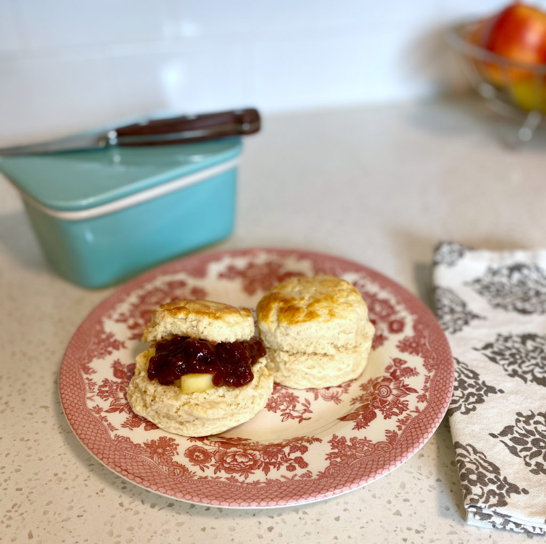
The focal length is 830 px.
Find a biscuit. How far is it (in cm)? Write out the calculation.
Pixel: (197, 404)
Endpoints: (128, 399), (265, 402)
Size in pixels = √((265 − 128)² + (402 − 399)²) = 137 px
Actual size ≈ 6.7 cm
Depth = focal length × actual size / size in pixels = 830 × 6.7 / 137 = 40.6 cm
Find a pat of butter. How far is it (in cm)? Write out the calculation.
Pixel: (196, 383)
Endpoints: (180, 384), (211, 381)
Size in pixels = √((211 − 180)² + (384 − 381)²) = 31 px
Actual size ≈ 1.5 cm
Depth = focal length × actual size / size in pixels = 830 × 1.5 / 31 = 40.2 cm
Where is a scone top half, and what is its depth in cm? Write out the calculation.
Pixel: (314, 316)
Endpoints: (257, 317), (367, 314)
Size in pixels = √((367 − 257)² + (317 − 314)²) = 110 px
Actual size ≈ 5.8 cm
Depth = focal length × actual size / size in pixels = 830 × 5.8 / 110 = 43.8 cm
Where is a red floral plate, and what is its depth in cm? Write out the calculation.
Pixel: (289, 418)
Endpoints: (62, 391), (450, 391)
Size in pixels = 450 − 62 = 388 px
Actual size ≈ 19.7 cm
Depth = focal length × actual size / size in pixels = 830 × 19.7 / 388 = 42.1 cm
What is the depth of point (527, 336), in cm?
47.5
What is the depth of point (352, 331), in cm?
43.5
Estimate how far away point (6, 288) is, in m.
0.534
